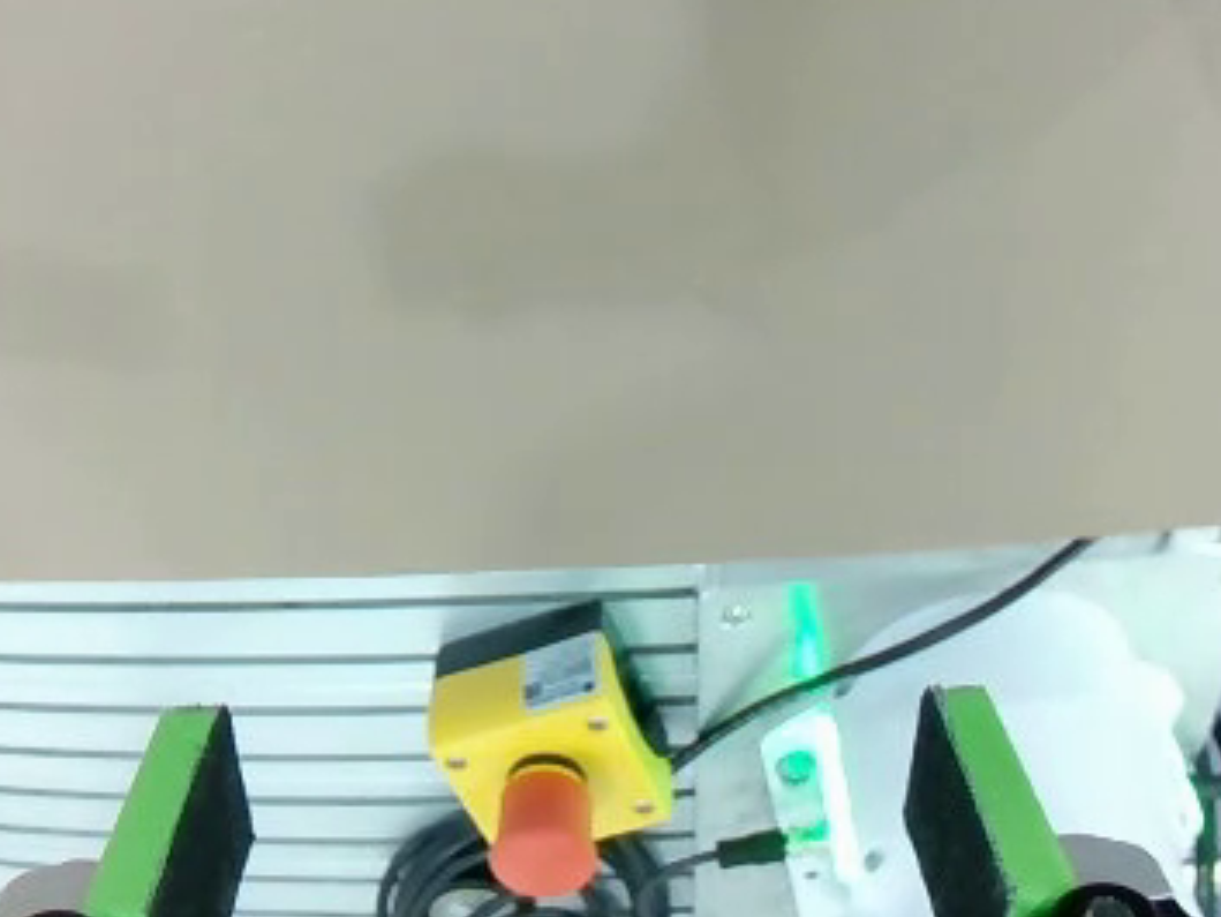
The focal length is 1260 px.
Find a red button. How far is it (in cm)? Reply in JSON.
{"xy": [541, 852], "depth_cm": 42.3}
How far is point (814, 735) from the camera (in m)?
0.48
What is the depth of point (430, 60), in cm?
24.3
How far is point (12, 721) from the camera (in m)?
0.53
